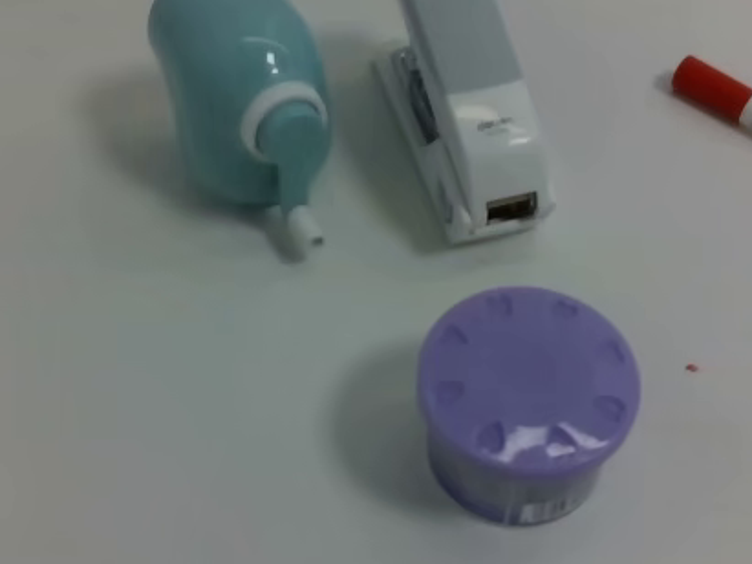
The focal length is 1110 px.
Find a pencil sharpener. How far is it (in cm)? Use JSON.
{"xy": [526, 385], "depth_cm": 36.4}
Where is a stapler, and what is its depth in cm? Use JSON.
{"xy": [465, 75], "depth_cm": 44.2}
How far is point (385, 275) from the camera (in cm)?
46.8
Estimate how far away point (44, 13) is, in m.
0.582
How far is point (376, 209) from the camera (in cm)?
49.2
